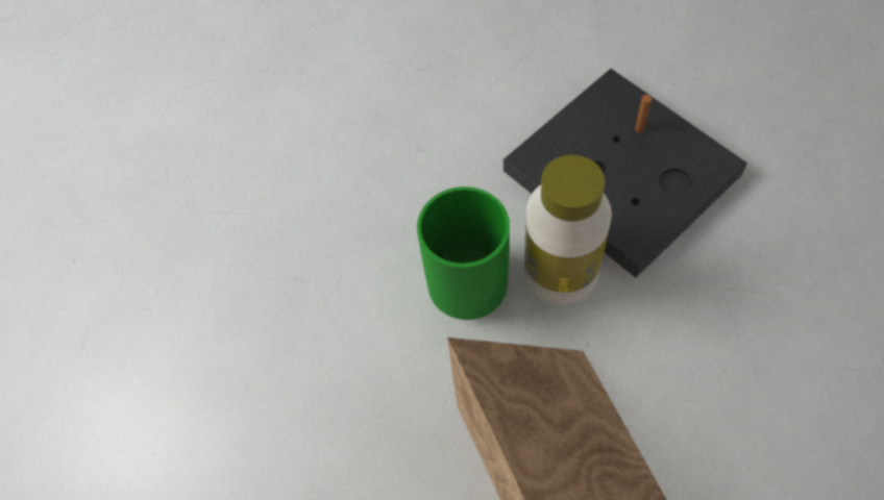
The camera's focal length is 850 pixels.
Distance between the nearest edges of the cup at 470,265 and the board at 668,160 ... 5 centimetres
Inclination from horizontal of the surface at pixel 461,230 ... 89°
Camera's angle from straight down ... 29°
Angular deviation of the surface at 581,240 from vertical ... 24°
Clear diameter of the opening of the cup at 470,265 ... 4 centimetres
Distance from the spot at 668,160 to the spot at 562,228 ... 12 centimetres
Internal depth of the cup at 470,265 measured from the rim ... 6 centimetres
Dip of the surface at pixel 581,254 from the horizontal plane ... 90°
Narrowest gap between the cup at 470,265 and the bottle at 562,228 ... 1 centimetre
